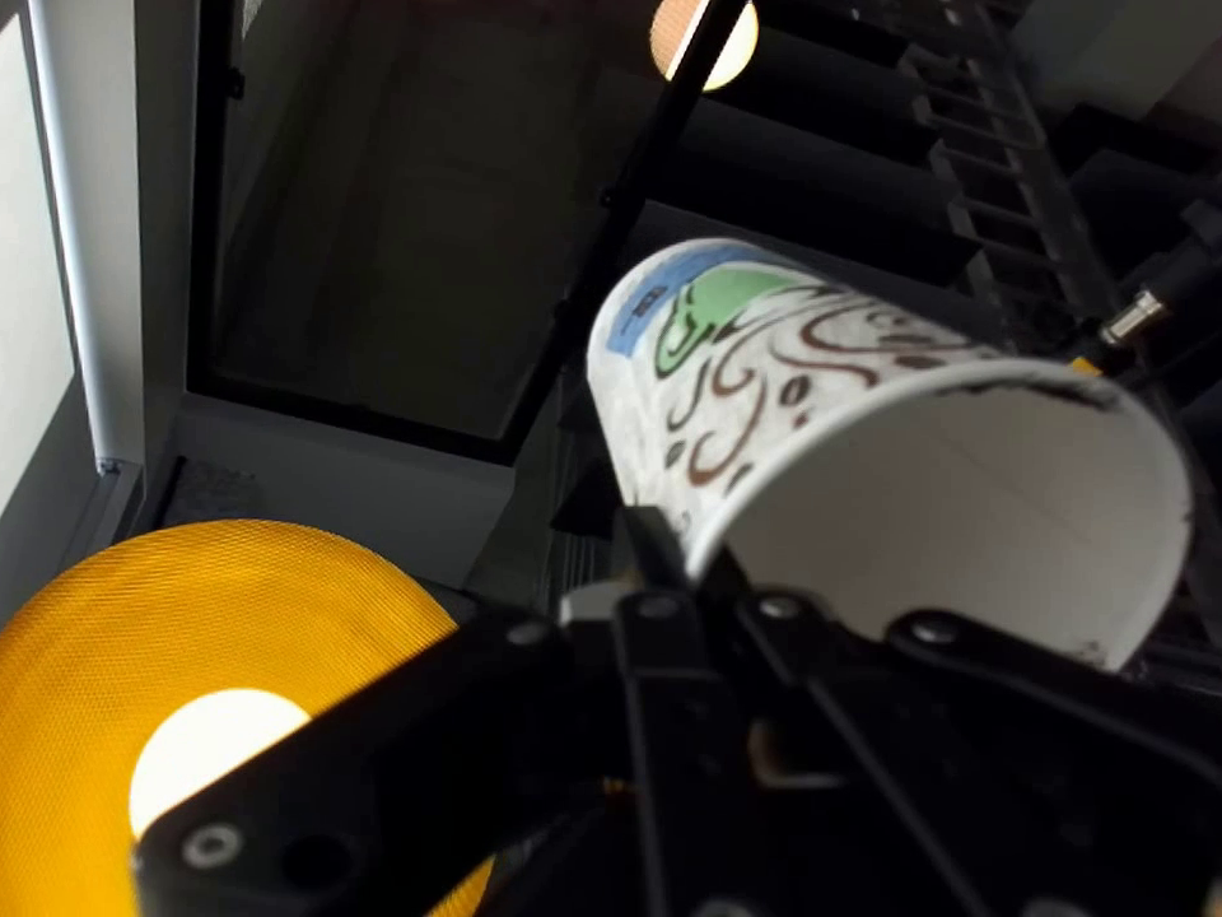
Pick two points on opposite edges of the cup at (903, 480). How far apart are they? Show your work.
True size ≈ 12.2 cm
Endpoints: (586, 361), (1177, 583)
Size in pixels = √((1177 - 586)² + (583 - 361)²) = 631 px
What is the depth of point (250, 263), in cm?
161.1
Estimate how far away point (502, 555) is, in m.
2.08
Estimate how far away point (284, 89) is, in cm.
141.9
